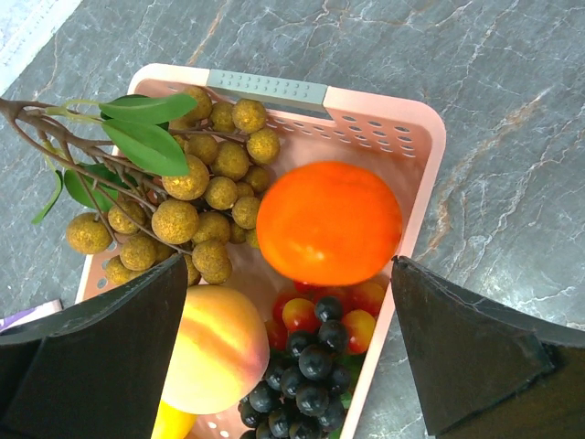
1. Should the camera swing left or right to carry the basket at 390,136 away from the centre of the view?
left
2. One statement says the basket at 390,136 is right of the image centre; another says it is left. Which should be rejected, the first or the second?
the second
